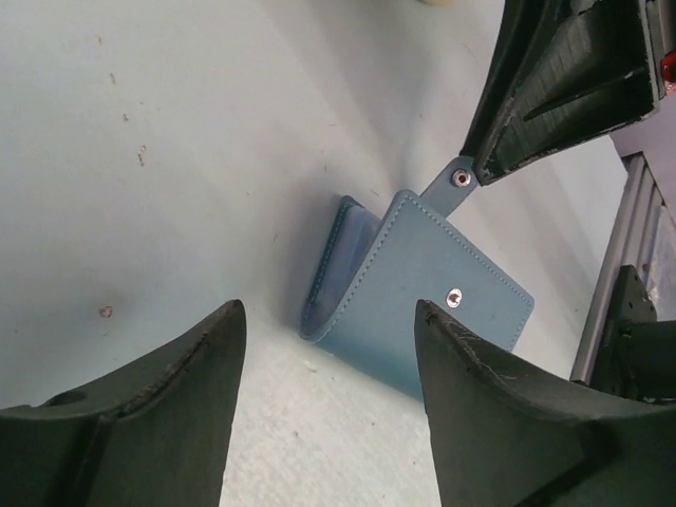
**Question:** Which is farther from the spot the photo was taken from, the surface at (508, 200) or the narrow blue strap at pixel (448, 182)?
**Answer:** The surface at (508, 200).

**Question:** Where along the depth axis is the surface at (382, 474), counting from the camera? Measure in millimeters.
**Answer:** About 206 mm.

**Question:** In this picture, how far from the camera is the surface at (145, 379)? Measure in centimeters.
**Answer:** About 8.2 cm.

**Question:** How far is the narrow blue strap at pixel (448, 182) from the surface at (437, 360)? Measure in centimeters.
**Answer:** About 14.9 cm.

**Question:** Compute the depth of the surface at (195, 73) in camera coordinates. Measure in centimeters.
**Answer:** About 18.8 cm.

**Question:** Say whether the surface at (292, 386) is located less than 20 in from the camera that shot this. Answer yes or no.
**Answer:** Yes.

